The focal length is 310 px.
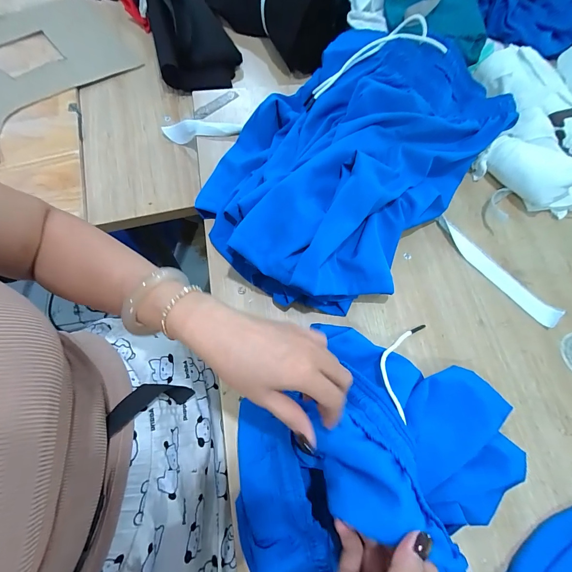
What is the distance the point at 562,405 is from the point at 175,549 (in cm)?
49.4

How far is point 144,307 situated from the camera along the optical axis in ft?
0.85

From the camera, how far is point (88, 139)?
59.1 cm

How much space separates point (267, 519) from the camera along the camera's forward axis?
12.09 inches

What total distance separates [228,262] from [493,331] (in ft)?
1.28

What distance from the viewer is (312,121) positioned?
497 millimetres

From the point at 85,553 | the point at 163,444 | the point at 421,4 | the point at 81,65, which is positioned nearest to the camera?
the point at 85,553

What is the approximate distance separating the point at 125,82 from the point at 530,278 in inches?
33.09

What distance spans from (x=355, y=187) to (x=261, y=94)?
375 millimetres

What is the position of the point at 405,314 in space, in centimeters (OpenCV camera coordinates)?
(17.0, 4.1, 44.3)

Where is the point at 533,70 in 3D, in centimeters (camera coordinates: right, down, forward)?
(46.3, -40.4, 58.1)

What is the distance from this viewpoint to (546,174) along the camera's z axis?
1.569 ft

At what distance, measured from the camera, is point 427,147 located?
0.47 metres

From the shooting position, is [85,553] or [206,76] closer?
[85,553]

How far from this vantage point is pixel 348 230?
0.39m

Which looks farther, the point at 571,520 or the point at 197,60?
the point at 197,60

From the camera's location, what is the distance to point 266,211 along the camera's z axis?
39.4 cm

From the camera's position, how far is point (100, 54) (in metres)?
0.66

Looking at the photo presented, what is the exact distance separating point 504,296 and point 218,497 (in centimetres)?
48.6

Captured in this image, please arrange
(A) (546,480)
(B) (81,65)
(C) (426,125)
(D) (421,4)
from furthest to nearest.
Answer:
(B) (81,65) → (D) (421,4) → (C) (426,125) → (A) (546,480)

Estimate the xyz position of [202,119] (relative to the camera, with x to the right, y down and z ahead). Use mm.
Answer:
(-154, -306, 571)

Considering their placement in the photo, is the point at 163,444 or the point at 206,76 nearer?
the point at 163,444

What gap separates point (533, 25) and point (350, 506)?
3.664 ft
